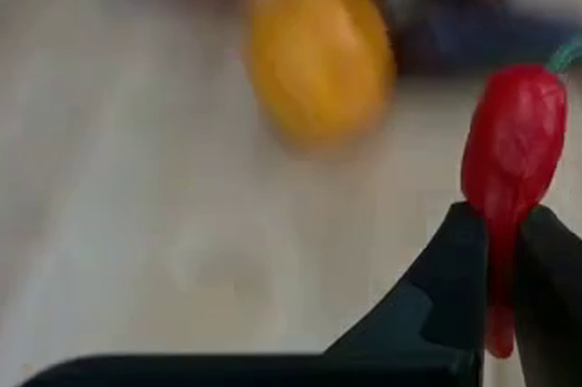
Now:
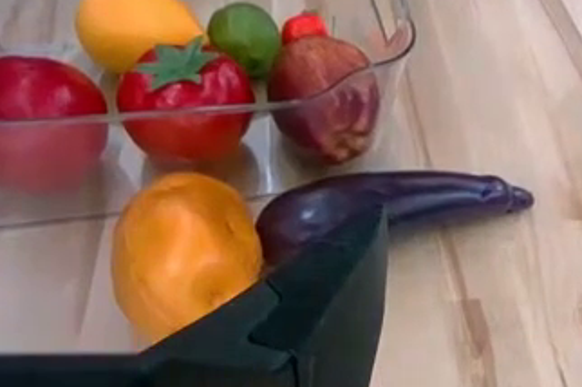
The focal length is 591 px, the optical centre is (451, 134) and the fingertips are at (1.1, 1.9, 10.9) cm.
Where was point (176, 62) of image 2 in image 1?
out of view
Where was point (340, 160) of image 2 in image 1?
out of view
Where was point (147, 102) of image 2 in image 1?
out of view
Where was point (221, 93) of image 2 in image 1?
out of view
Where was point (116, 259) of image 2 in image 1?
[250, 43]
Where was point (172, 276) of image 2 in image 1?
[309, 62]
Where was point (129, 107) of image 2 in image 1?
out of view
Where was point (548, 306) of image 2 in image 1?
out of view
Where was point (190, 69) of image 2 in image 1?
out of view
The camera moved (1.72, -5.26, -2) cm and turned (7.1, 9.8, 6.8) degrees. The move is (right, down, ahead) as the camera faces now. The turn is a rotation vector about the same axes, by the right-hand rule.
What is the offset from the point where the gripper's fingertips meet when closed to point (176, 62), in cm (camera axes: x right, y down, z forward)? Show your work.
Match in image 1: out of view, so can't triangulate
Depth by eye ≈ 31.4 cm
Right of the camera = (x - centre x) * depth / focal length = (176 - 451) * 31.4 / 591 = -14.6 cm
Down from the camera = (y - centre y) * depth / focal length = (62 - 134) * 31.4 / 591 = -3.8 cm
Offset = (right, down, depth) - fingertips = (-14.6, -3.8, 31.4) - (1.1, 1.9, 10.9) = (-15.7, -5.7, 20.5) cm
Between the fingers? no
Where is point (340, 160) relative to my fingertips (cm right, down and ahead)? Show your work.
Match in image 1: out of view, so can't triangulate
Depth by eye ≈ 33.7 cm
Right of the camera = (x - centre x) * depth / focal length = (340 - 451) * 33.7 / 591 = -6.3 cm
Down from the camera = (y - centre y) * depth / focal length = (160 - 134) * 33.7 / 591 = 1.5 cm
Offset = (right, down, depth) - fingertips = (-6.3, 1.5, 33.7) - (1.1, 1.9, 10.9) = (-7.4, -0.4, 22.8) cm
Between the fingers? no
